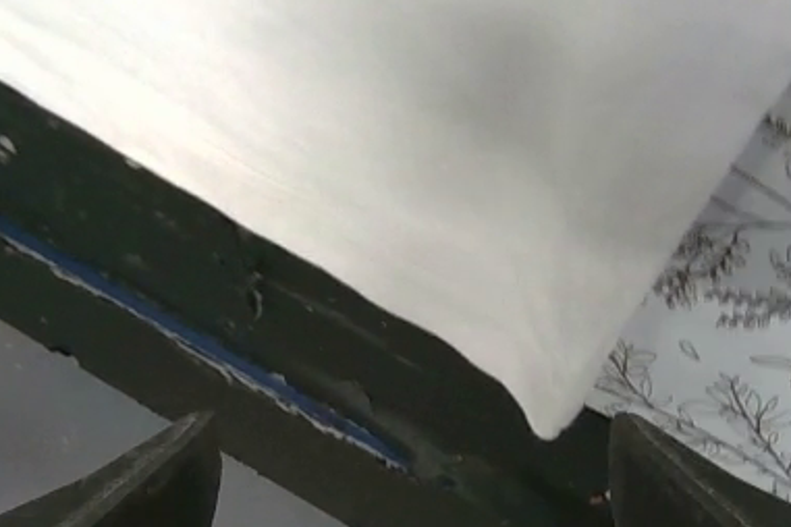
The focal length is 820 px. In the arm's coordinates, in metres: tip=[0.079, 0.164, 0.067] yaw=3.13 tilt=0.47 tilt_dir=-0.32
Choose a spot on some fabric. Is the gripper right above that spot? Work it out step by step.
Fabric: at (468, 61)
Where the gripper would land: (523, 261)
Error right in the picture ≈ -0.015 m
Error up in the picture ≈ 0.046 m
Picture right, in the arm's axes = (cos(yaw), sin(yaw)) = (cos(3.13), sin(3.13)) = (-1.000, 0.012)
Picture up, in the arm's axes = (-sin(yaw), cos(yaw)) = (-0.012, -1.000)
Move = error right * picture right + error up * picture up = -0.015 * (-1.000, 0.012) + 0.046 * (-0.012, -1.000) = (0.014, -0.046) m
Target = tip + move = (0.079, 0.164) + (0.014, -0.046) = (0.093, 0.118) m
Length of the move = sqrt(0.014^2 + (-0.046)^2) = 0.048 m
Lined up (within 0.02 m)? 0.048 >= 0.02, so no
